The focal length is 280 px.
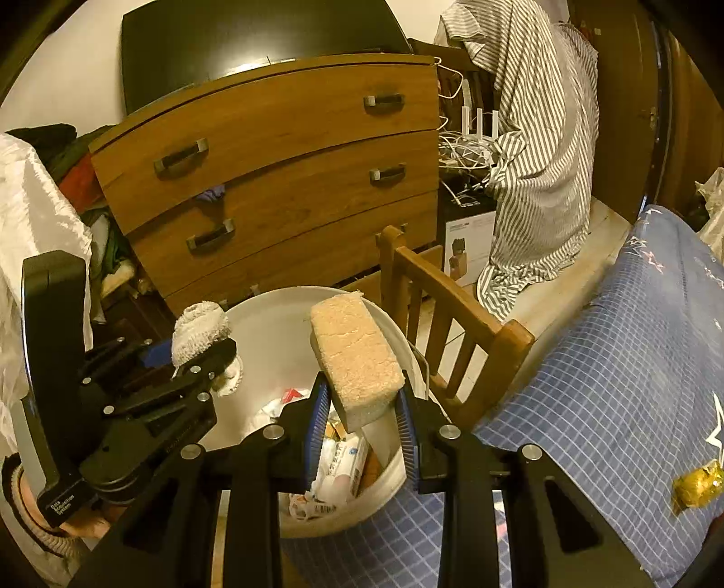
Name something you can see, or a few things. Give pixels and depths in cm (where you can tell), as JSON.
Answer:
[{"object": "blue patterned bedspread", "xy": [610, 385]}, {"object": "gold wrapper", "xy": [697, 485]}, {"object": "tan sponge block", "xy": [354, 360], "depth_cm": 10.7}, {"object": "yarn ball", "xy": [198, 331], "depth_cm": 16.1}, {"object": "striped shirt", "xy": [537, 135], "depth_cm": 75.1}]

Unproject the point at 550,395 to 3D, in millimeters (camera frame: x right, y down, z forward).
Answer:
(182, 83, 211)

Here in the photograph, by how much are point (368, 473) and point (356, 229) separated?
0.554 metres

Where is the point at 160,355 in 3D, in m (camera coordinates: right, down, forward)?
(-0.144, 0.034, 0.159)

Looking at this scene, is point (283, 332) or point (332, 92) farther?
point (332, 92)

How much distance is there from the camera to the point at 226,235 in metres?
0.518

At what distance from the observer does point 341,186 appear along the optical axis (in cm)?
58.4

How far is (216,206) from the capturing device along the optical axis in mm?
468

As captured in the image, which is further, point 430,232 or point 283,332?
point 430,232

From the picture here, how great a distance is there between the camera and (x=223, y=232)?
0.498 meters

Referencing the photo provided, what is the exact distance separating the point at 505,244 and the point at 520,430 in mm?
907

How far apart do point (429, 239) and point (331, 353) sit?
796 mm

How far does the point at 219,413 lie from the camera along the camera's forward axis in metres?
0.290

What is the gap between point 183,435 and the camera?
0.318ft

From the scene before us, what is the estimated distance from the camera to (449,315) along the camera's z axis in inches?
12.87

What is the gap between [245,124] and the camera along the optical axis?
393 mm

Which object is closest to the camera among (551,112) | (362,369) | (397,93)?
(362,369)

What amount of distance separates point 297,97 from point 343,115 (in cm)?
10.7
